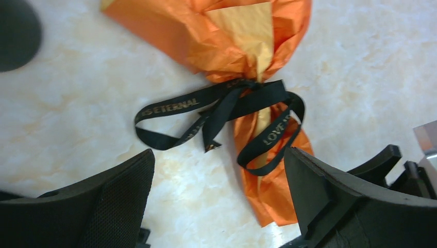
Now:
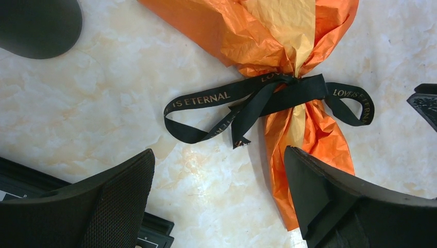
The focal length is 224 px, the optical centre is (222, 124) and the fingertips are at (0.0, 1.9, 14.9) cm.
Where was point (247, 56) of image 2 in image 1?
[212, 63]
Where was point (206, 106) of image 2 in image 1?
[176, 113]
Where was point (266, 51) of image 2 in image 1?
[230, 59]
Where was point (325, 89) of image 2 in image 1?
[287, 93]
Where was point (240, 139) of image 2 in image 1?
[211, 143]
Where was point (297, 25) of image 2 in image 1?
[256, 34]
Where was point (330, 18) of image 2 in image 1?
[286, 28]
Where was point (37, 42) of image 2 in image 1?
out of view
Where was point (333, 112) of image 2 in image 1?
[295, 113]
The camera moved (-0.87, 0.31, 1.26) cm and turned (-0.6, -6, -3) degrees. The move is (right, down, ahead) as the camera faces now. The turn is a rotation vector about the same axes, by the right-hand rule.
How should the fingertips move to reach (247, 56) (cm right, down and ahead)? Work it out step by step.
In image 1: (212, 63)
Lens distortion: small
Without the rotation = (212, 63) rotated by (0.6, 6, 3) degrees = (239, 61)
Disparity in x = 239 - 247 = -8 px, too small to triangulate
Depth by eye ≈ 25.4 cm
Right of the camera = (x - centre x) * depth / focal length = (247 - 222) * 25.4 / 224 = 2.8 cm
Down from the camera = (y - centre y) * depth / focal length = (56 - 124) * 25.4 / 224 = -7.7 cm
Offset = (right, down, depth) - fingertips = (2.8, -7.7, 25.4) - (0.0, 1.9, 14.9) = (2.8, -9.6, 10.5) cm
Would closing now pinch that exact spot? no
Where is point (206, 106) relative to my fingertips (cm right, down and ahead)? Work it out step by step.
In image 1: (176, 113)
Lens distortion: small
Without the rotation = (176, 113) rotated by (0.6, 6, 3) degrees = (201, 109)
Disparity in x = 201 - 206 = -5 px, too small to triangulate
Depth by eye ≈ 29.3 cm
Right of the camera = (x - centre x) * depth / focal length = (206 - 222) * 29.3 / 224 = -2.1 cm
Down from the camera = (y - centre y) * depth / focal length = (106 - 124) * 29.3 / 224 = -2.4 cm
Offset = (right, down, depth) - fingertips = (-2.1, -2.4, 29.3) - (0.0, 1.9, 14.9) = (-2.1, -4.3, 14.4) cm
Would closing now pinch that exact spot? no
